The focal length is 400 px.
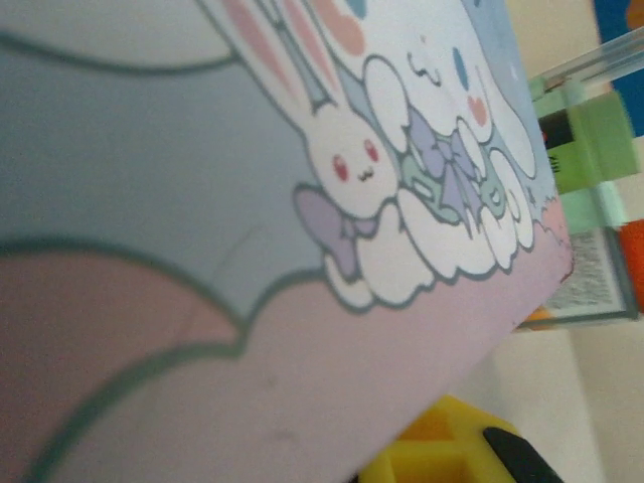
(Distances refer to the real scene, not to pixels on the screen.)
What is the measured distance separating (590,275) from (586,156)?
0.068 m

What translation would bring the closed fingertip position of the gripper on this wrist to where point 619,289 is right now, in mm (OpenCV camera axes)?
(144, -10, 99)

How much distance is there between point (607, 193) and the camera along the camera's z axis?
0.225 meters

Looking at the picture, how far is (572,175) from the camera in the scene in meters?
0.226

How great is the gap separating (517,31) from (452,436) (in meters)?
0.599

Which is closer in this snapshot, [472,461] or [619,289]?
[472,461]

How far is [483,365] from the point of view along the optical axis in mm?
259

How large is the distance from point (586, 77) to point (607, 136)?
50.6 centimetres

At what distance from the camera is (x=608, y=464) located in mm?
529

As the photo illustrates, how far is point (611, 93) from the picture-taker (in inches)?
8.54

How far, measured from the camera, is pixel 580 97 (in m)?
0.356

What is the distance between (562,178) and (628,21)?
47.7cm

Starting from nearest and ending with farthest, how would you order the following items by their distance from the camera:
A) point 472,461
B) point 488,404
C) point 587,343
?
point 472,461, point 488,404, point 587,343

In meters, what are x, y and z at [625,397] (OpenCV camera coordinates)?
(0.409, 0.215, 0.529)

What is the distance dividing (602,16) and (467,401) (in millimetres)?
558

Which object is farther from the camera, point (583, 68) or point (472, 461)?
point (583, 68)

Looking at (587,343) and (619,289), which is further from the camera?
(587,343)

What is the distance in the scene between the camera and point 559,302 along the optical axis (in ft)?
0.683

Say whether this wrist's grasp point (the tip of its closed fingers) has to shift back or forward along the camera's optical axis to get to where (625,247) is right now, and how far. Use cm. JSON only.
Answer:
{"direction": "forward", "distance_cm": 10.1}

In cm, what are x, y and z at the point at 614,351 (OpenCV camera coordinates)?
(40.5, 15.7, 54.4)

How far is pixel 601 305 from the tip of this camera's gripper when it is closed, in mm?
175

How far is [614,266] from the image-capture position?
0.635 ft

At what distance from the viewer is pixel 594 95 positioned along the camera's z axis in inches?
24.11

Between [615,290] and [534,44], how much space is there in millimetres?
487

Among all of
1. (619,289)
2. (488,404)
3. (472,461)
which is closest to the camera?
(472,461)

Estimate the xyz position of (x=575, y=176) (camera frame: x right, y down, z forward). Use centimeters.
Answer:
(14.5, -3.6, 22.6)

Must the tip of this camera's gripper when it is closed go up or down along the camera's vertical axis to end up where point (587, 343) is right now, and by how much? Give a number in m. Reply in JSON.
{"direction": "down", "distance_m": 0.116}
